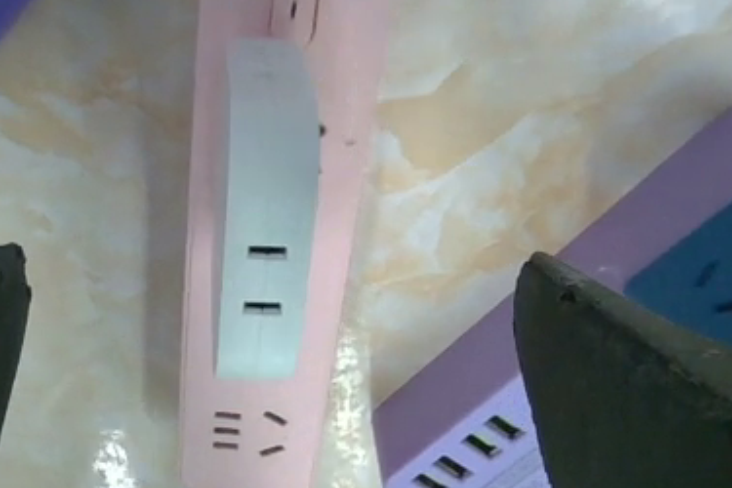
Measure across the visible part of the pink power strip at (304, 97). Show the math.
Physical span ≈ 4.4 cm
Edge pixels: (194, 91), (375, 102)
Span in pixels = sqrt((375 - 194)^2 + (102 - 91)^2) = 181 px
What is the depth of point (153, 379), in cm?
28.4
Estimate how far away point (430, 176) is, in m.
0.245
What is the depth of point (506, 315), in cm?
26.0
